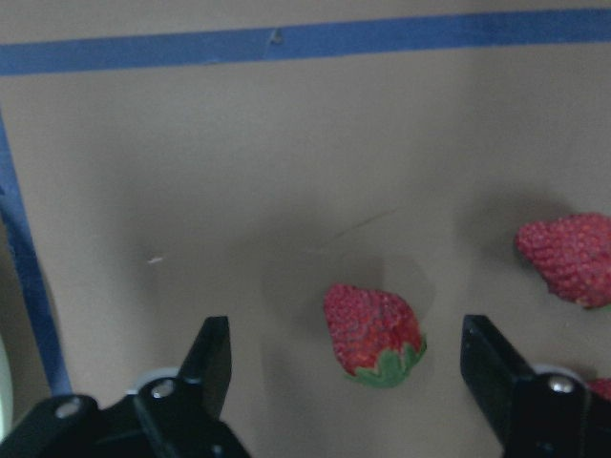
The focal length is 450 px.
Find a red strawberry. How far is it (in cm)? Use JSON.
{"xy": [378, 343], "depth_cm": 14.4}
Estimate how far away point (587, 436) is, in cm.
9.0
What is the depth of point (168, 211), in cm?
16.0
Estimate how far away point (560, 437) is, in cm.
8.1
